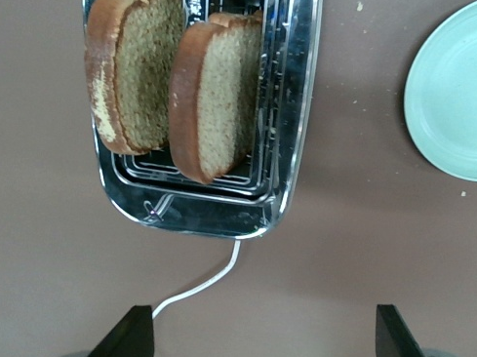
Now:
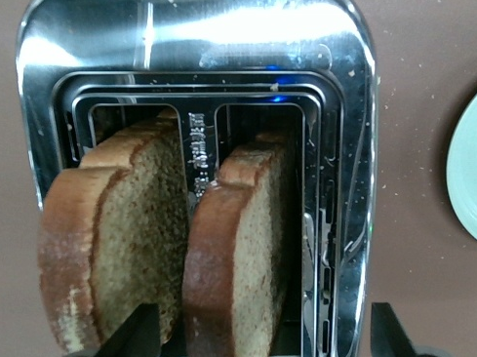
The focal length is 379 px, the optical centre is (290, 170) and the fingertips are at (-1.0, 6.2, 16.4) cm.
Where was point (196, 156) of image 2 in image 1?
[193, 5]
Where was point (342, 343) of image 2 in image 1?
[282, 166]
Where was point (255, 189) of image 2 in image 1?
[227, 30]
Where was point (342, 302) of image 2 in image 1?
[282, 133]
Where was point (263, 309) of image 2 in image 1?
[225, 127]
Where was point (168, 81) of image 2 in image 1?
out of view
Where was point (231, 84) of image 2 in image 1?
out of view
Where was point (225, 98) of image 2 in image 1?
out of view
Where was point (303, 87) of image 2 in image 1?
out of view
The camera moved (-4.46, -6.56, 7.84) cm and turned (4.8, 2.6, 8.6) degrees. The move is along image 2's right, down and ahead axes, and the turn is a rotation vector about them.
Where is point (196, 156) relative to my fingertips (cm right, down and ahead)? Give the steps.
Same point in image 1: (193, 5)
Lens distortion: small
Without the rotation = (193, 5) rotated by (-4.8, -2.6, -8.6) degrees = (157, 57)
Disparity in y = 57 − 156 = -99 px
Pixels from centre = 57 − 170 = -113 px
Depth = (focal length × move down − pixels from centre × move ahead) / disparity = (379 × (-6.56) − (-113) × 7.84) / (-99) = (-2486.24 − (-885.92)) / (-99) = -1600.32 / (-99) = 16.2 cm
Right of the camera = (x − centre x) × depth / focal length = (196 − 290) × 16.2 / 379 = -4.0 cm
Down from the camera = (y − centre y) × depth / focal length = (156 − 170) × 16.2 / 379 = -0.6 cm
Offset = (right, down, depth) − fingertips = (-4.0, -0.6, 16.2) − (-1.0, 6.2, 16.4) = (-3.0, -6.8, -0.2) cm
If I closed now, would that point be between the fingertips? no
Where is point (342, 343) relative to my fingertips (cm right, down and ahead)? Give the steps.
Same point in image 1: (282, 166)
Lens distortion: small
Without the rotation = (282, 166) rotated by (-4.8, -2.6, -8.6) degrees = (267, 200)
Disparity in y = 200 − 343 = -143 px
Pixels from centre = 200 − 170 = 30 px
Depth = (focal length × move down − pixels from centre × move ahead) / disparity = (379 × (-6.56) − 30 × 7.84) / (-143) = (-2486.24 − 235.2) / (-143) = -2721.44 / (-143) = 19.0 cm
Right of the camera ≈ 2.7 cm
Down from the camera ≈ 8.8 cm
Offset = (right, down, depth) − fingertips = (2.7, 8.8, 19.0) − (-1.0, 6.2, 16.4) = (3.7, 2.6, 2.6) cm
If I closed now, would that point be between the fingertips? no
